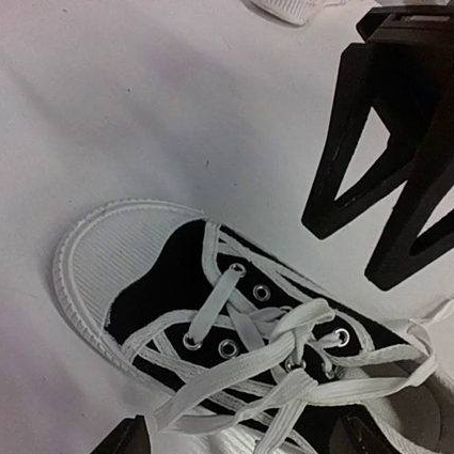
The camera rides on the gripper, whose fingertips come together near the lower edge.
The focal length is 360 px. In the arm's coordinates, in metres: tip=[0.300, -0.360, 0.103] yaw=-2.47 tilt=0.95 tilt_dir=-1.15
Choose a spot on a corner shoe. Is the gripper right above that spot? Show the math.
Corner shoe: pixel (184, 303)
Where the gripper would land: (204, 427)
Offset right in the picture ~ -0.012 m
Offset up in the picture ~ 0.054 m
Picture right, in the arm's axes = (cos(yaw), sin(yaw)) = (cos(-2.47), sin(-2.47)) = (-0.783, -0.622)
Picture up, in the arm's axes = (-sin(yaw), cos(yaw)) = (0.622, -0.783)
Move = offset right * picture right + offset up * picture up = -0.012 * (-0.783, -0.622) + 0.054 * (0.622, -0.783) = (0.043, -0.035) m
Goal = tip + move = (0.300, -0.360) + (0.043, -0.035) = (0.343, -0.395) m
Distance to move = sqrt(0.043**2 + (-0.035)**2) = 0.055 m
Lined up (within 0.02 m)? 0.055 >= 0.02, so no
